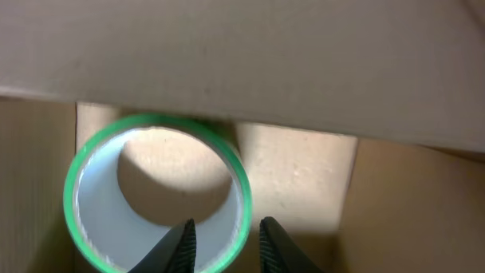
1. How far to go forward till I'm level with the tape roll?
about 0.041 m
2. Looking at the image, is the tape roll situated on the gripper's left or right?
left
